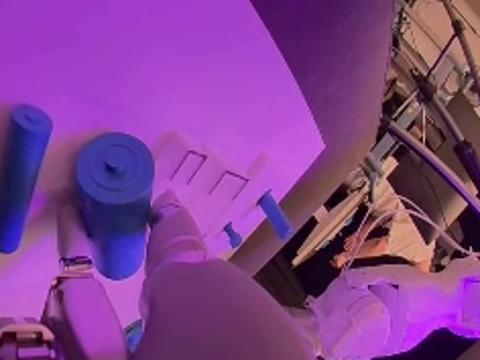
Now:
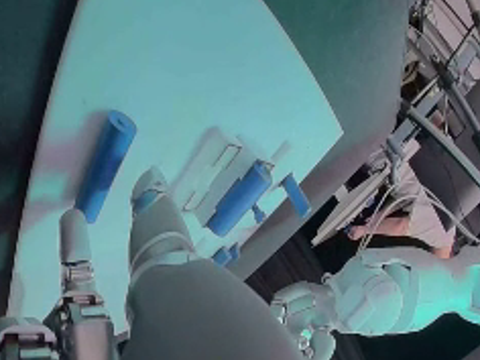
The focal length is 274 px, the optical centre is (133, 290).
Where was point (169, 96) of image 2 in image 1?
[103, 86]
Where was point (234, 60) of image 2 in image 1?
[192, 41]
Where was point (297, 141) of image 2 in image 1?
[276, 153]
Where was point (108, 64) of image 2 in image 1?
[8, 41]
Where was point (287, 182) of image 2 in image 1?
[265, 200]
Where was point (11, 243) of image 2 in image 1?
out of view
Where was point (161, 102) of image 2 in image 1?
[93, 95]
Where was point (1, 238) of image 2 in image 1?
out of view
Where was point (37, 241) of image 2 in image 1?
out of view
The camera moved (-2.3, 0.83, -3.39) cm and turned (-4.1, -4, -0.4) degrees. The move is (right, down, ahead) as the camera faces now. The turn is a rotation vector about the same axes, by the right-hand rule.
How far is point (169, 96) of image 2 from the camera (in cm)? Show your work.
Match in image 1: (103, 86)
Lens distortion: too large to triangulate
Depth: about 12.5 cm
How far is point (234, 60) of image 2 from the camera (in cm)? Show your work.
Match in image 1: (192, 41)
Lens distortion: too large to triangulate
Depth: about 12.3 cm
